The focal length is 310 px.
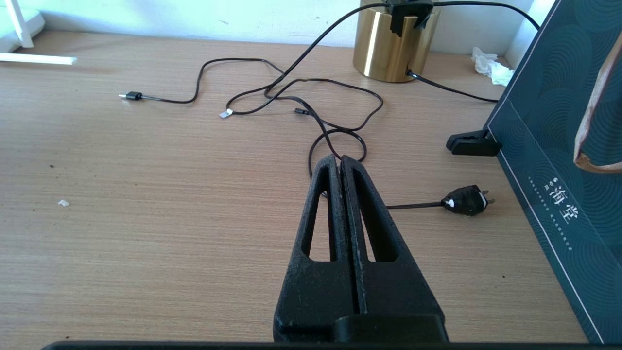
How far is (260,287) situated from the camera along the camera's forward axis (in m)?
0.275

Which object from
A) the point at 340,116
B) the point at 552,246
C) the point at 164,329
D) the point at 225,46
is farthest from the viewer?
the point at 225,46

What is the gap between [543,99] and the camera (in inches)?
13.04

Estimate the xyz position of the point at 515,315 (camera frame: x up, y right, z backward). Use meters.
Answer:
(-0.123, 0.179, -0.273)

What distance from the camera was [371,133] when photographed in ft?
1.381

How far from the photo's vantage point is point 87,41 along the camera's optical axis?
54.2cm

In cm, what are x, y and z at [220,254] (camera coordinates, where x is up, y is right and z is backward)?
(-7.3, -8.7, -29.3)

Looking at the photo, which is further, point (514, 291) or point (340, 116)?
point (340, 116)

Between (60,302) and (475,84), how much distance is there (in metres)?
0.598

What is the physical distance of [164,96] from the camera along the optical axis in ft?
1.472

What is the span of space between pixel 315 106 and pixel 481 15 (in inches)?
13.76

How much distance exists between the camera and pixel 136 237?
0.300 meters

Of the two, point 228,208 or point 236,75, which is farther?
point 236,75

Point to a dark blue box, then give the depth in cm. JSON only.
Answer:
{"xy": [558, 145], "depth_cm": 30.7}

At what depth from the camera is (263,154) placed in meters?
0.383

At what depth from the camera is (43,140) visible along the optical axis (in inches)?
14.93

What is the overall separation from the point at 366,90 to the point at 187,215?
31.9 cm

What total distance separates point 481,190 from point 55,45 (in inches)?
27.39
